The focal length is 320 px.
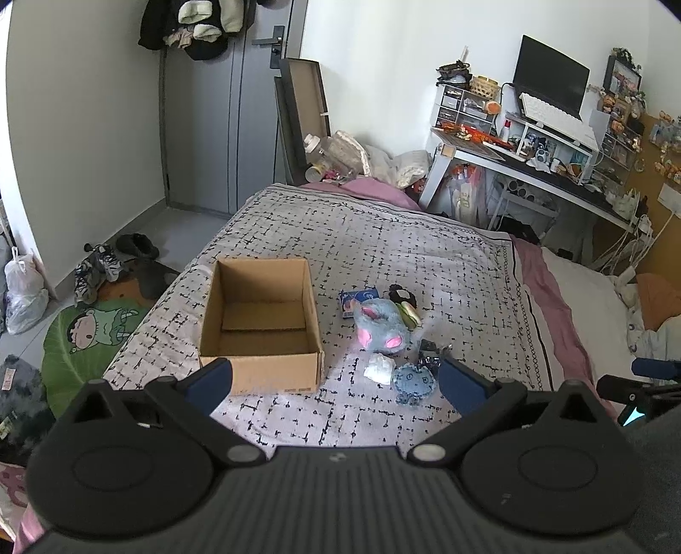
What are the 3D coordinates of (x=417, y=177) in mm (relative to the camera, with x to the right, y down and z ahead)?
(287, -383, 1065)

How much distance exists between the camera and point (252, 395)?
1.410 feet

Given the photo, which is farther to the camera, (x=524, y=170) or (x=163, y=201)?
(x=163, y=201)

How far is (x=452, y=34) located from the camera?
0.924 meters

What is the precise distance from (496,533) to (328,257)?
68.4 cm

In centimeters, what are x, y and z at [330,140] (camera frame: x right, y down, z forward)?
(-2.4, -52.4, 107.6)

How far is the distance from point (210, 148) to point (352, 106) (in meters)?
0.775

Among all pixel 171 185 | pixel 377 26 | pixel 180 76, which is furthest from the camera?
pixel 171 185

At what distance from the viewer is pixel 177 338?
473 mm

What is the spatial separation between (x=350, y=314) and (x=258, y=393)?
21.9 centimetres

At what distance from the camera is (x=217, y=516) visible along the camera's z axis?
0.040 metres

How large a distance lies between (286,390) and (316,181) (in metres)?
0.846

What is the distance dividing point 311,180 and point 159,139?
42.34 inches

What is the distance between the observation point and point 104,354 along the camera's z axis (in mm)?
893

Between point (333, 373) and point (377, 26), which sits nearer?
point (333, 373)

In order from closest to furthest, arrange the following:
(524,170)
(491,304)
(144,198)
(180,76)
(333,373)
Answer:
(333,373) < (491,304) < (524,170) < (180,76) < (144,198)

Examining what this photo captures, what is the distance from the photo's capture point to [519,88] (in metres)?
0.949

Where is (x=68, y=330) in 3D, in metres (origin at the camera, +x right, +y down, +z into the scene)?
(-1.072, 0.184, 0.916)

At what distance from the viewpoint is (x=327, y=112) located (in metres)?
1.276

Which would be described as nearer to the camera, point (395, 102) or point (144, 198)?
point (395, 102)

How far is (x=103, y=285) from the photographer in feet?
3.711

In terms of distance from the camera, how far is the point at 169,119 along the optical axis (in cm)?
140.6

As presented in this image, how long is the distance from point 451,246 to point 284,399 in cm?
60.2
